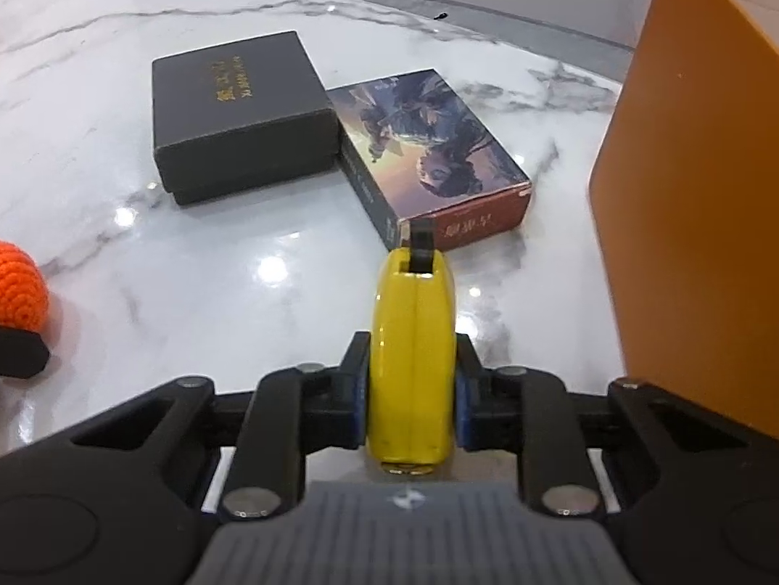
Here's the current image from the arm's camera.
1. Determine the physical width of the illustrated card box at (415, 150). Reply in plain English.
Side to side, the width of the illustrated card box at (415, 150) is about 6cm.
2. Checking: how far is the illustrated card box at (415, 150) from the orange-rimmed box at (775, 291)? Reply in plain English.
Going straight from the illustrated card box at (415, 150) to the orange-rimmed box at (775, 291) covers 14cm.
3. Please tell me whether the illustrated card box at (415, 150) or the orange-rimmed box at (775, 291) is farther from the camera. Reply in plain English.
Of the illustrated card box at (415, 150) and the orange-rimmed box at (775, 291), the camera is farther from the illustrated card box.
